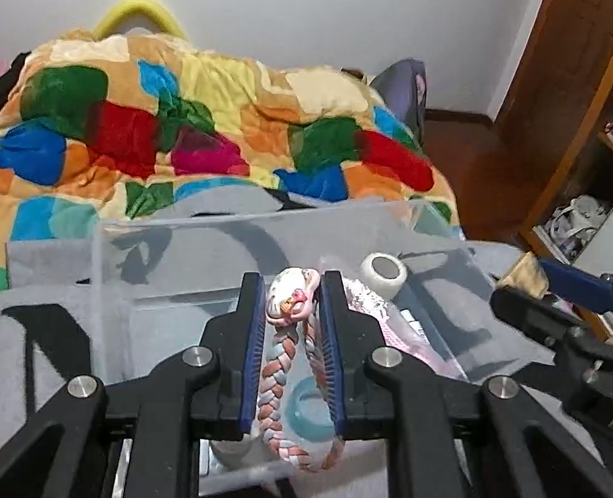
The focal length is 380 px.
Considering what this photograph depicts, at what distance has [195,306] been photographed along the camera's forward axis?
27.1 cm

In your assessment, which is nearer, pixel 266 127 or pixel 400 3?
pixel 266 127

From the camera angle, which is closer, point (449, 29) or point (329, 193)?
point (329, 193)

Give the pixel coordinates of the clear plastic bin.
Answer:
[146, 266]

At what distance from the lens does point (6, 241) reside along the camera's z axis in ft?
1.225

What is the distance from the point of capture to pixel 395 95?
1660 mm

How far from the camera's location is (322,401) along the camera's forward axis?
24.2 centimetres

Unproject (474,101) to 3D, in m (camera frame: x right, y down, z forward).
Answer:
(1.124, -0.934, 2.196)

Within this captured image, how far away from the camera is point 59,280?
15.10 inches

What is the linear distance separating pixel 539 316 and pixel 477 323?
18.6 cm

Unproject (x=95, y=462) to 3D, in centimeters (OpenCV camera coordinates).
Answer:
(-4.0, 4.4, 5.8)

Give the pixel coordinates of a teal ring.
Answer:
[310,411]

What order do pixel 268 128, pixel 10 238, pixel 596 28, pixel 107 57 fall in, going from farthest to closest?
pixel 596 28, pixel 268 128, pixel 107 57, pixel 10 238

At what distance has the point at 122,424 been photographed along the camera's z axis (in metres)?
0.069

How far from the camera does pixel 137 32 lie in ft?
4.145

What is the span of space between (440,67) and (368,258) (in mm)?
2042

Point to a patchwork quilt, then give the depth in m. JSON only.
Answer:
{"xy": [183, 135], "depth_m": 0.659}

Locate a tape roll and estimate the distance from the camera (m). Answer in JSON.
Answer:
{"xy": [381, 269], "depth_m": 0.316}

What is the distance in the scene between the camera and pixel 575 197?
138.6cm

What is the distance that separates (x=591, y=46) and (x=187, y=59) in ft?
6.672

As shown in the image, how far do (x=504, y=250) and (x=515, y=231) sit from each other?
1363 millimetres
